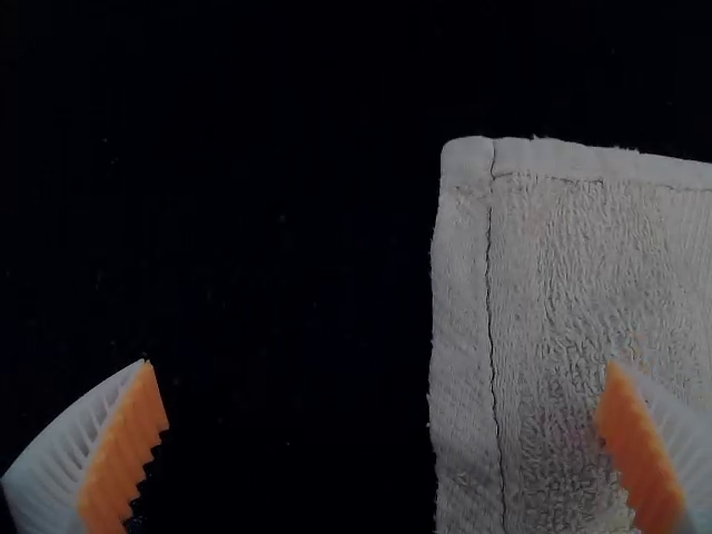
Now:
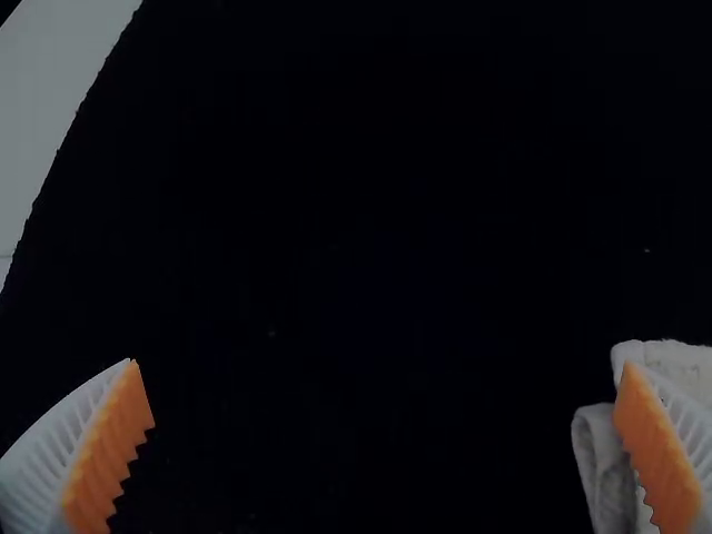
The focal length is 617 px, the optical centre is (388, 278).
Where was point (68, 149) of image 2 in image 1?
out of view
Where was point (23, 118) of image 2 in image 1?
out of view
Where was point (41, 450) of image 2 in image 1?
on the gripper
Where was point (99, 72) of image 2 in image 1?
out of view
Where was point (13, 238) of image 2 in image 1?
out of view
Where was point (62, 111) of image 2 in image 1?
out of view
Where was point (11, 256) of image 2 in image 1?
out of view
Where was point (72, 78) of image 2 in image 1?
out of view
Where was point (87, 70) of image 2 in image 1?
out of view
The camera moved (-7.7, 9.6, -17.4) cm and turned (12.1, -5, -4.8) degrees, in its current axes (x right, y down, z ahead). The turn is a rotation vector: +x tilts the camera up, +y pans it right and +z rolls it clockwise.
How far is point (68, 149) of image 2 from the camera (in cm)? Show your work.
Same point in image 1: out of view, so can't triangulate
Estimated depth: about 31.7 cm
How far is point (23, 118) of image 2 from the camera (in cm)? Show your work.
Same point in image 1: out of view, so can't triangulate
Estimated depth: about 34.3 cm
